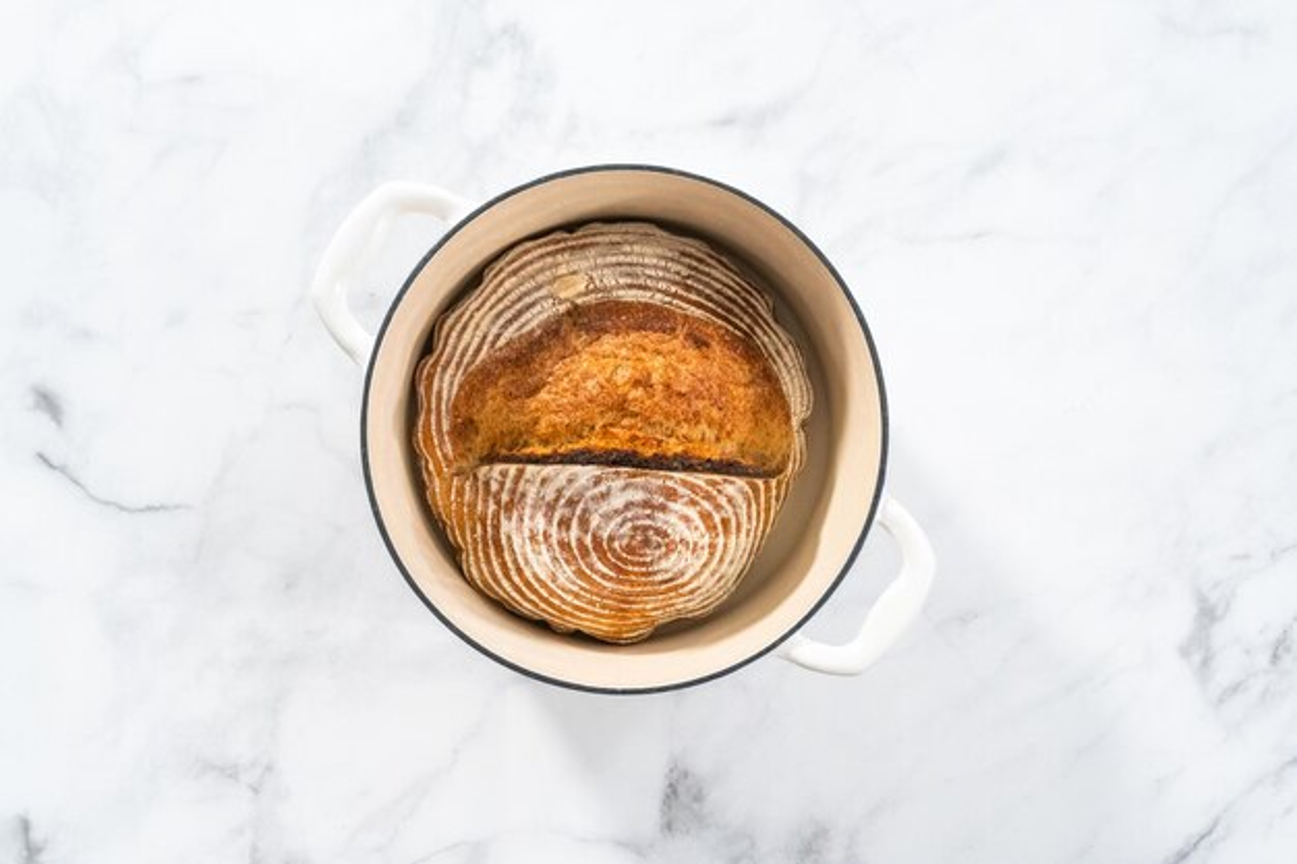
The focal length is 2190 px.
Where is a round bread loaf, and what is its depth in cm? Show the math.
Position in the image: (610, 427)
Endpoints: (568, 630), (647, 224)
Apparent size = √((647 - 568)² + (630 - 224)²) = 414 px
Actual size ≈ 20.6 cm
Depth = focal length × actual size / apparent size = 2190 × 20.6 / 414 = 109.0 cm
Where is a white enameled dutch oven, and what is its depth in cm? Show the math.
Position in the image: (804, 514)
Endpoints: (338, 228), (916, 614)
Apparent size = √((916 - 338)² + (614 - 228)²) = 695 px
Actual size ≈ 34.6 cm
Depth = focal length × actual size / apparent size = 2190 × 34.6 / 695 = 109.0 cm
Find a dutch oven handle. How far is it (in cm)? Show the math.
Position in the image: (363, 247)
Endpoints: (324, 324), (419, 183)
Apparent size = √((419 - 324)² + (324 - 183)²) = 170 px
Actual size ≈ 8.3 cm
Depth = focal length × actual size / apparent size = 2190 × 8.3 / 170 = 106.9 cm
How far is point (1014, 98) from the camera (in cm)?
124.4
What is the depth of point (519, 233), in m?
1.093
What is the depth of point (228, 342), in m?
1.216
